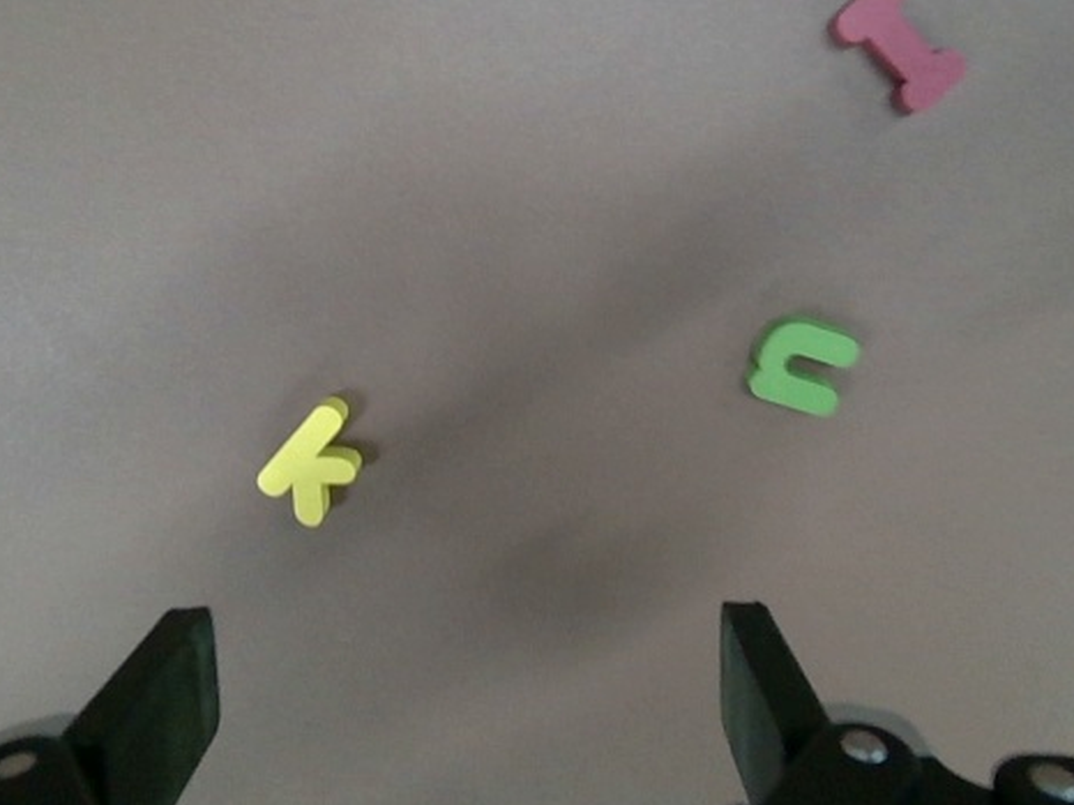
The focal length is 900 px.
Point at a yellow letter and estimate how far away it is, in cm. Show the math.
Position in the image: (309, 462)
Edges: (291, 436), (349, 484)
Apparent size = sqrt((349 - 291)^2 + (484 - 436)^2) = 75 px
Physical size ≈ 2.1 cm
Distance = focal length * physical size / apparent size = 900 * 2.1 / 75 = 25.2 cm
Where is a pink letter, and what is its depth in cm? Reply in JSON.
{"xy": [899, 47], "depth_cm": 21.3}
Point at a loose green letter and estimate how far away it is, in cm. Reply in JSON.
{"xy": [780, 356], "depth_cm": 23.4}
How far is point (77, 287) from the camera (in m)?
0.24
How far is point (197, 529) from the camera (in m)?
0.26
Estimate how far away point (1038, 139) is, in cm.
22.5
